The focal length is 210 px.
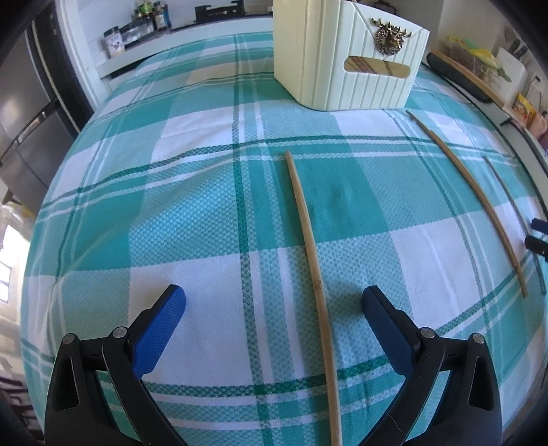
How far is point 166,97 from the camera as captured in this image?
22.7 centimetres

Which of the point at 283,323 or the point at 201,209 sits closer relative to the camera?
the point at 283,323

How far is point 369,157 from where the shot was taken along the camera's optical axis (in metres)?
0.162

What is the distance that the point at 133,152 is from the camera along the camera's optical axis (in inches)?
6.80

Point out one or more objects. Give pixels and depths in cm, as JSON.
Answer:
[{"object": "cream ribbed utensil box", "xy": [346, 58], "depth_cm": 13.8}]

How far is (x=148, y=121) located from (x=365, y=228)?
255 millimetres

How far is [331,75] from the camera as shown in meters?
0.156

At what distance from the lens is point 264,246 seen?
0.125 m

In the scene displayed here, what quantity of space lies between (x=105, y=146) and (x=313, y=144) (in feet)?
0.791

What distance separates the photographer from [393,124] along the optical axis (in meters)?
0.189

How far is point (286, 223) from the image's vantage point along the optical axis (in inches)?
5.22

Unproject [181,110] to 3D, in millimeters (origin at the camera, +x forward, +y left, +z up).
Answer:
(205, 107, 137)

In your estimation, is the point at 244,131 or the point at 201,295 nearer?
the point at 201,295

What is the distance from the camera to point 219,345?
99mm

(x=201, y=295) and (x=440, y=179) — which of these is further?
(x=440, y=179)

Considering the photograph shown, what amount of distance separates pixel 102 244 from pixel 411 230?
9.12 inches

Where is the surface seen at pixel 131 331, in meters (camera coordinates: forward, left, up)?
(0.065, 0.058, -0.043)

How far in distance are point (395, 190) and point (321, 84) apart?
4.77 inches
